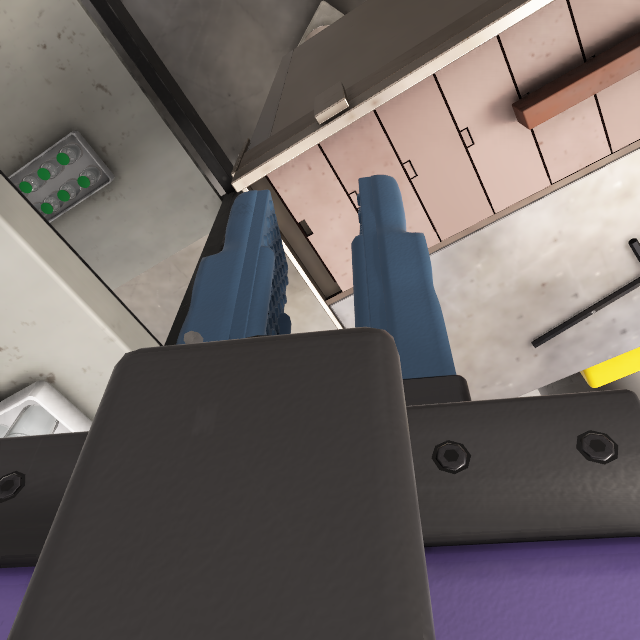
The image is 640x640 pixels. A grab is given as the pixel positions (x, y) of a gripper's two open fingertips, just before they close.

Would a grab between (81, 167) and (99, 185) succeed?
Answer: Yes

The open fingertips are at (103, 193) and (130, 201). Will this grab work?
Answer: No

